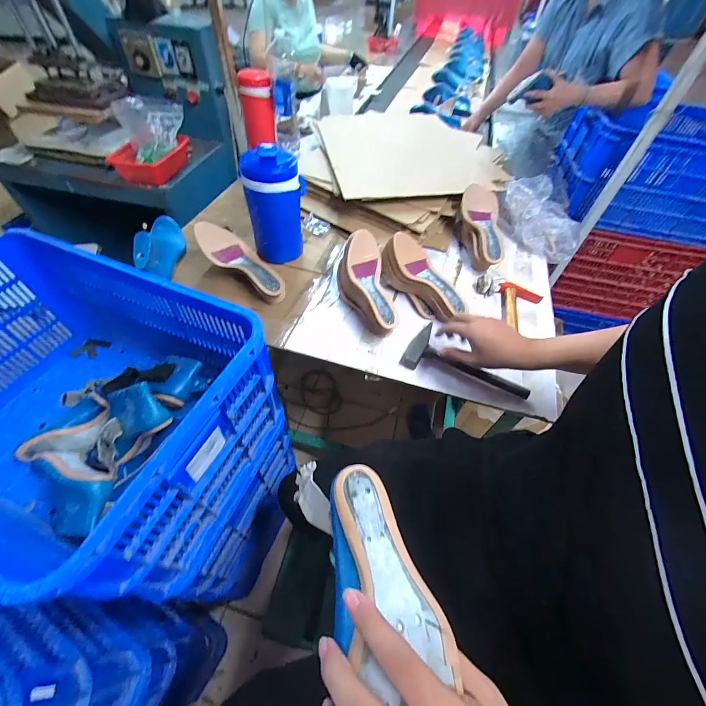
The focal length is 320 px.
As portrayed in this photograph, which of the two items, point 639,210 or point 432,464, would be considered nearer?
point 432,464

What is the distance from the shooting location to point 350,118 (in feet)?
4.378

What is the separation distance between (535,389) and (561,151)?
1.215m

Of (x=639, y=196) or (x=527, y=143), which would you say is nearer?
(x=639, y=196)

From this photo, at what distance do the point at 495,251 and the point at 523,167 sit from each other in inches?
31.66

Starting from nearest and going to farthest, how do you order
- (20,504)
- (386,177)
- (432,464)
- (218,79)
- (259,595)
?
(432,464), (20,504), (259,595), (218,79), (386,177)

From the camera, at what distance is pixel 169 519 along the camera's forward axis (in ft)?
1.556

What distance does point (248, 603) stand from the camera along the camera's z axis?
3.367 feet

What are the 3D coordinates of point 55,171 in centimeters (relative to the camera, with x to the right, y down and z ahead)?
(-95.0, -57.8, 103.6)

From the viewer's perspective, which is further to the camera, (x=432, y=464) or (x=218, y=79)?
(x=218, y=79)

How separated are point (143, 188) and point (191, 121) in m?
0.342

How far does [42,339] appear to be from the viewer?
0.785 metres

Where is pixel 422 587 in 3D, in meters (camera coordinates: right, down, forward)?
(0.054, 0.182, 0.252)

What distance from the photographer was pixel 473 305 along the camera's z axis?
819 mm

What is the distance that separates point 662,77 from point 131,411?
1921 millimetres

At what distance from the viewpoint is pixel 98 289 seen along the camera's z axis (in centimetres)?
70.8

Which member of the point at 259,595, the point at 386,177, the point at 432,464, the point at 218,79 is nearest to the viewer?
the point at 432,464

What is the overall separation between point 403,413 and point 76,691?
46.47 inches

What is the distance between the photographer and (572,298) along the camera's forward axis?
1.472 m

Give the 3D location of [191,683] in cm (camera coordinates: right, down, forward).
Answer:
(-44.4, 90.7, 89.1)

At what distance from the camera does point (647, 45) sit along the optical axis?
106.4 centimetres

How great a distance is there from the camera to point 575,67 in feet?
3.917
